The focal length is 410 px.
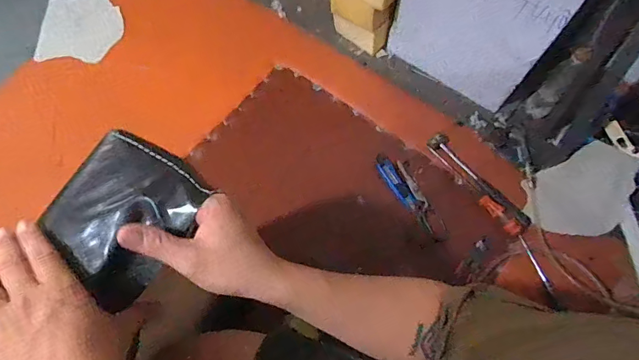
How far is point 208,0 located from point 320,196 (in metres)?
0.607

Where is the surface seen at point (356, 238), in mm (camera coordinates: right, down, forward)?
(89, 142, 1006)

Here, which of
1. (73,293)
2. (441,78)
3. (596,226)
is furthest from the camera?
(441,78)

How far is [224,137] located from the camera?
986 mm

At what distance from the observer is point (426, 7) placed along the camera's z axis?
0.889 m

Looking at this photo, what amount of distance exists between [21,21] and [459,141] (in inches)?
45.07

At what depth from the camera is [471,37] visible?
0.880 meters

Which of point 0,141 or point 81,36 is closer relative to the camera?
point 0,141

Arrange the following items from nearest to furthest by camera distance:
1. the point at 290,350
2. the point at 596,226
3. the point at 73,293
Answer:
1. the point at 73,293
2. the point at 290,350
3. the point at 596,226

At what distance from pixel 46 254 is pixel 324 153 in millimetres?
718

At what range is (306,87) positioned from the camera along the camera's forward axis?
996mm

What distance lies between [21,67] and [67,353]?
97.3cm

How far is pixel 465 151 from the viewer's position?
99.1 centimetres

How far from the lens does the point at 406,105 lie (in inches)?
40.21

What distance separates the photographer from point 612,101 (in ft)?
2.899

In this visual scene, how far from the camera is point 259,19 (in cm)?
108.6

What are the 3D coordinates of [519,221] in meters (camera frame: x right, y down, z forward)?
(0.416, 0.085, 0.862)

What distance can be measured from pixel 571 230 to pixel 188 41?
3.370ft

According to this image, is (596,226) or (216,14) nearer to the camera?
(596,226)

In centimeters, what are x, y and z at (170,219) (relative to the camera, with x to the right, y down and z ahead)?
(-13.3, 3.6, 37.1)

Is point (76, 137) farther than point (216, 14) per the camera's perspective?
No

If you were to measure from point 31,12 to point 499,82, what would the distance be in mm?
1175

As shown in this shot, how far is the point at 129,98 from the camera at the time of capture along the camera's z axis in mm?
1039
